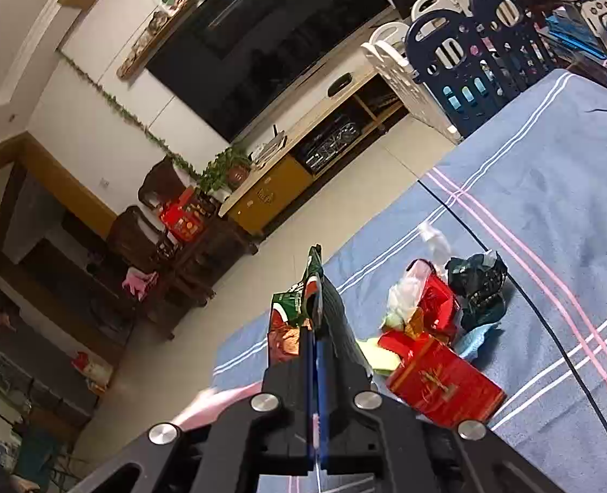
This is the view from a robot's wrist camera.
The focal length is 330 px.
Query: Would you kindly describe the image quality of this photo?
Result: The photo is somewhat soft and grainy, though the main objects can still be made out.
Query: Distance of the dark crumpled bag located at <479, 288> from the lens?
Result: about 0.29 m
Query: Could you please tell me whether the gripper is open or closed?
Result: Closed, or very nearly closed.
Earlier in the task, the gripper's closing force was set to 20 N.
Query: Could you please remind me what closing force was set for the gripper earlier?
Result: The gripper's closing force was set to 20 N.
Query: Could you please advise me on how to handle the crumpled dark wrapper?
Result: Please pinch it gently by a raised fold, since thin, crumpled material can slip or tear.
